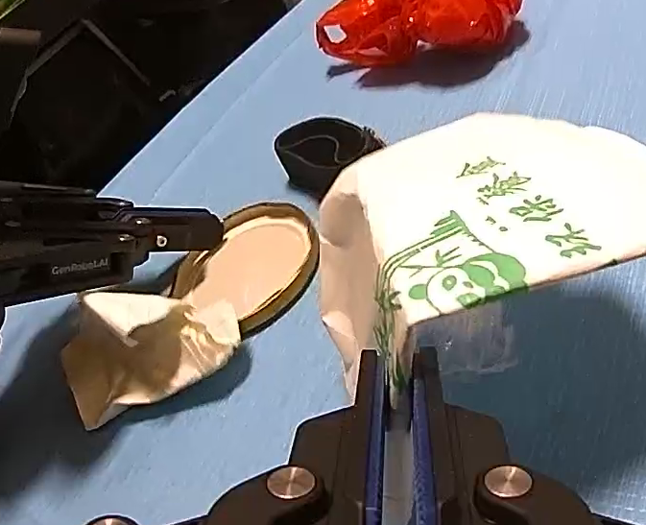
Question: Under 20 inches from the camera, the surface at (574, 299)? Reply YES or NO.
Answer: YES.

Question: Under 40 inches from the camera, the surface at (88, 30)? Reply YES or NO.
Answer: YES.

Question: Under 5.1 inches from the camera, the surface at (221, 238)? Reply YES or NO.
Answer: NO.

Question: Under 2.4 inches from the camera, the surface at (518, 277)? Reply YES or NO.
Answer: NO.

